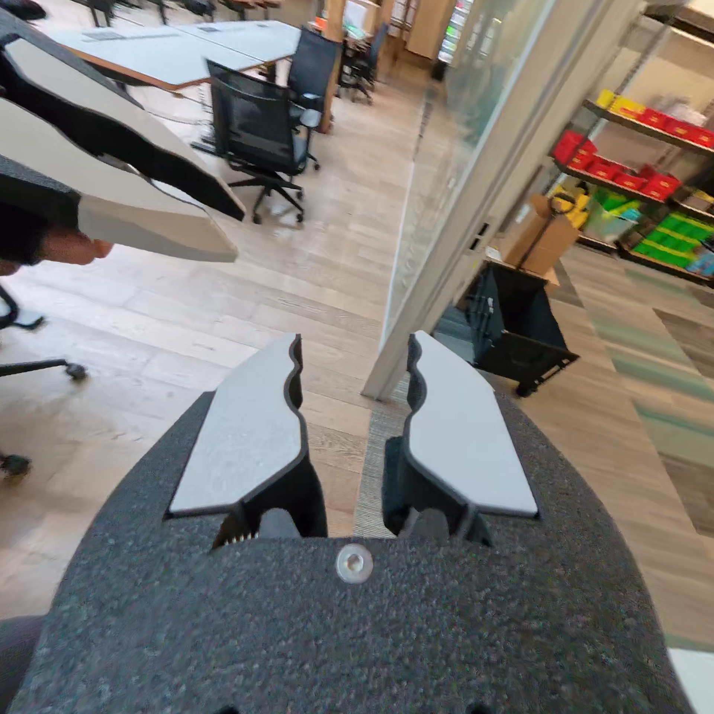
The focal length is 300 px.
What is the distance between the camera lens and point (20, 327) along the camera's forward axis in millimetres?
1342

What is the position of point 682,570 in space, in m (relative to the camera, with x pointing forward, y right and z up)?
(1.406, 1.530, -1.001)

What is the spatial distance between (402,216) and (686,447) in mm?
2799

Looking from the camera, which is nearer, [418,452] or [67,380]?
[418,452]

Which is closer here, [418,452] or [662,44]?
[418,452]

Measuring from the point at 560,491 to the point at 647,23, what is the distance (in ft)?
15.99

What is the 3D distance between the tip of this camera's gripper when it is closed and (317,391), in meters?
1.40

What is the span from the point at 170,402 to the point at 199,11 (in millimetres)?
6523

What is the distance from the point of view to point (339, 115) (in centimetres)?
458.7

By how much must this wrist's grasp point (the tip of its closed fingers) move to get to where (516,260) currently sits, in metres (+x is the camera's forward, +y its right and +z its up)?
(1.822, 1.047, 0.625)

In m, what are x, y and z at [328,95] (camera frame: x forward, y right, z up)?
(3.521, -0.339, 3.071)

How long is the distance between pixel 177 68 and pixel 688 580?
12.360 feet

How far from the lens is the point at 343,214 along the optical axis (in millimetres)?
2710

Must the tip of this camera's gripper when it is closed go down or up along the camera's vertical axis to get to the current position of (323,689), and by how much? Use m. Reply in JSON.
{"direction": "down", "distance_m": 0.052}

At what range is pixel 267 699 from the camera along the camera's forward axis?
0.121 feet

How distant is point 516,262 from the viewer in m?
1.97

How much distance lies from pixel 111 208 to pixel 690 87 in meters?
5.29

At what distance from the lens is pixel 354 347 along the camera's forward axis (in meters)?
1.76

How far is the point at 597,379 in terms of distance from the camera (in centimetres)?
214.2

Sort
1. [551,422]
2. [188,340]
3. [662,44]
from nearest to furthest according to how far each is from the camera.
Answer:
[188,340], [551,422], [662,44]

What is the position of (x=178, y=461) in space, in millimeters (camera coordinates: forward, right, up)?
(70, -42, -24)

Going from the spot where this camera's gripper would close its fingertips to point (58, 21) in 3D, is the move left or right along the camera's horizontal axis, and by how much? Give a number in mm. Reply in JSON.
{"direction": "left", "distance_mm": 3020}

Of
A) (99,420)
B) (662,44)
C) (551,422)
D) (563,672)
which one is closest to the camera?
(563,672)

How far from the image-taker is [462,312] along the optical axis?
2.24 metres

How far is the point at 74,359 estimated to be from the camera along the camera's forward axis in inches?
51.72

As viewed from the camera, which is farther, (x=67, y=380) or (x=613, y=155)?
(x=613, y=155)

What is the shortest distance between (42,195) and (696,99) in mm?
5383
